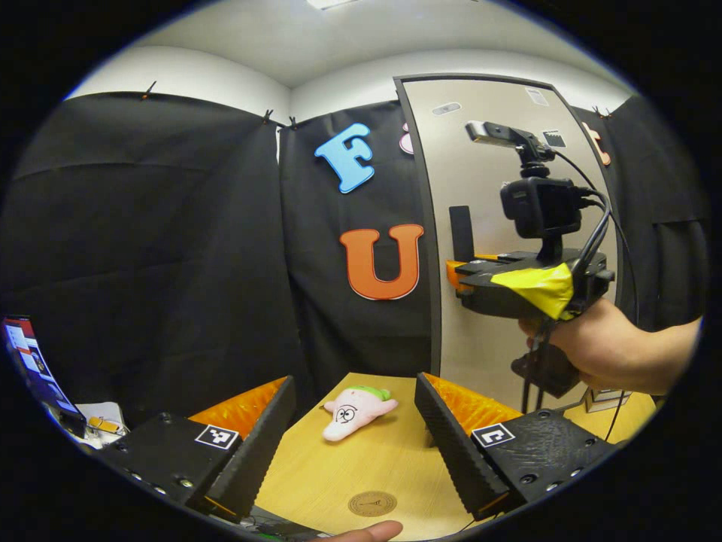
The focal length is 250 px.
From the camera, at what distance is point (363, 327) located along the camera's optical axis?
0.928 m

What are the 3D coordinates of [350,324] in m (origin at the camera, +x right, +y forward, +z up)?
(-0.044, 0.950, -0.247)

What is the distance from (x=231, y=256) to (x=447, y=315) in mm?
772

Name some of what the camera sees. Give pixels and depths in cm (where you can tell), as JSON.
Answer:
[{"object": "pink plush toy", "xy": [356, 406], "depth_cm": 54.1}, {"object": "round brown coaster", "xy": [372, 502]}, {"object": "lit screen", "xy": [32, 360]}, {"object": "wooden table", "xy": [326, 474]}]

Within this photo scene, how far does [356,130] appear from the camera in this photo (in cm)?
92.6

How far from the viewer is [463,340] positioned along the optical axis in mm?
379

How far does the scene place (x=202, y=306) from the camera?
70.9cm

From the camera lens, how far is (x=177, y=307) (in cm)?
63.8

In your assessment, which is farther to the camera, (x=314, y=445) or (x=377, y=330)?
(x=377, y=330)

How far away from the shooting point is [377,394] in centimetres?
58.7

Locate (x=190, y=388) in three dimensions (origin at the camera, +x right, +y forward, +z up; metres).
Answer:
(-0.627, 0.617, -0.489)

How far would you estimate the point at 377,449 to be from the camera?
0.452m

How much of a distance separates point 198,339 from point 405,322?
766 mm

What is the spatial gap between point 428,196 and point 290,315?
0.817 metres

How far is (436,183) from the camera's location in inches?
14.46

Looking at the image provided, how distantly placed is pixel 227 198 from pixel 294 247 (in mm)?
370

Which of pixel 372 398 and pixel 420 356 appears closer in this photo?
pixel 372 398

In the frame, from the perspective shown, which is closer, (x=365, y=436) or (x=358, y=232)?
(x=365, y=436)
